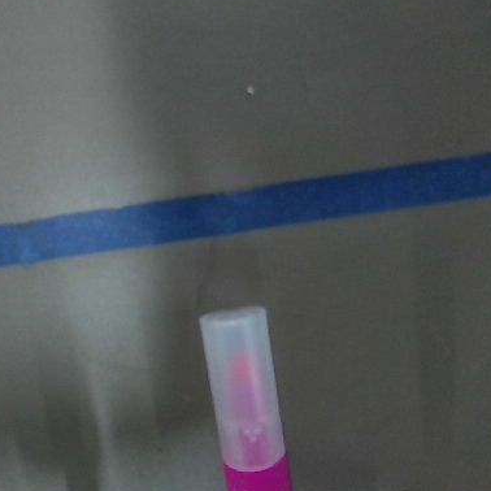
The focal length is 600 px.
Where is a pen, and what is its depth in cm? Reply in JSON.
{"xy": [234, 335], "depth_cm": 14.1}
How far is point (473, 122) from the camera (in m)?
0.135
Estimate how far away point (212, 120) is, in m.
0.134
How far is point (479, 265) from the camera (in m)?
0.141
